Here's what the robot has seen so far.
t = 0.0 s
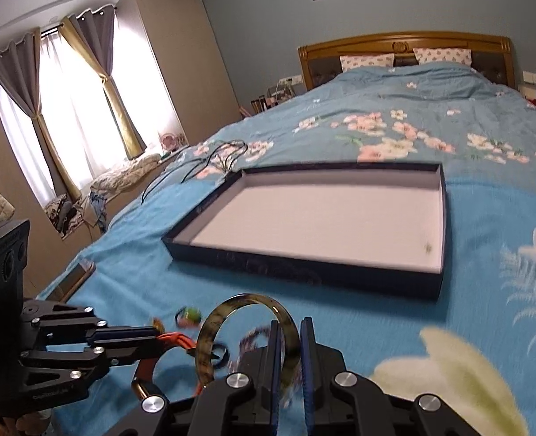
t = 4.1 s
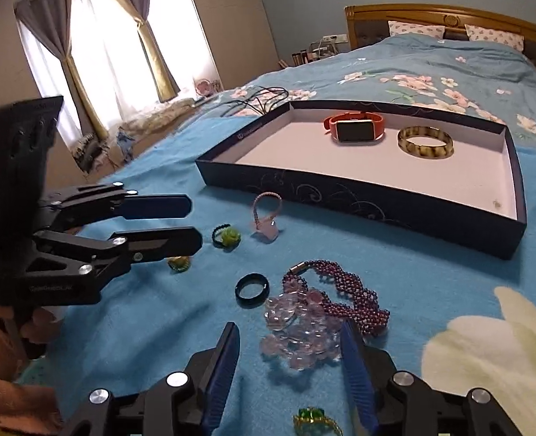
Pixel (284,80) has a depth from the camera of 115.6 centimeters.
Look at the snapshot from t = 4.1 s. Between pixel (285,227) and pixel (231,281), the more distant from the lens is pixel (285,227).
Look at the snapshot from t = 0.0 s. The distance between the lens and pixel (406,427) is 5.2 centimeters.
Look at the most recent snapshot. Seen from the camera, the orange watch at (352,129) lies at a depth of 27.8 centimeters.
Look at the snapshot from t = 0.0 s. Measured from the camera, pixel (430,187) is 28.7 centimeters away.
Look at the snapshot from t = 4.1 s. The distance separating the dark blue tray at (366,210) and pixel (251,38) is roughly 289.3 centimeters.
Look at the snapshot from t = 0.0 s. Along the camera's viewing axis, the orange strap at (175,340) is 17.1 centimeters out.
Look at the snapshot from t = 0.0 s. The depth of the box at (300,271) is 21.8 centimeters.
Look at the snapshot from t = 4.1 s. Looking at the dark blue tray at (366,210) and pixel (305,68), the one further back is pixel (305,68).
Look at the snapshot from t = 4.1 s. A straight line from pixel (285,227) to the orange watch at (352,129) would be 15.1 centimeters long.
